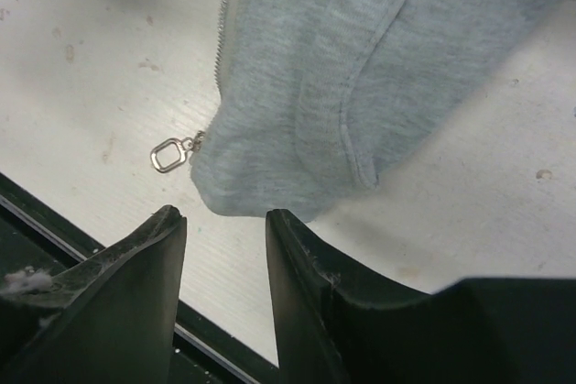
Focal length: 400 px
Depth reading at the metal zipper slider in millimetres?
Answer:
Approx. 245 mm.
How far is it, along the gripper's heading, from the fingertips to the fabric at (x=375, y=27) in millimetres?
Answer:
Approx. 38 mm.
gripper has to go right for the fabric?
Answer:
Yes.
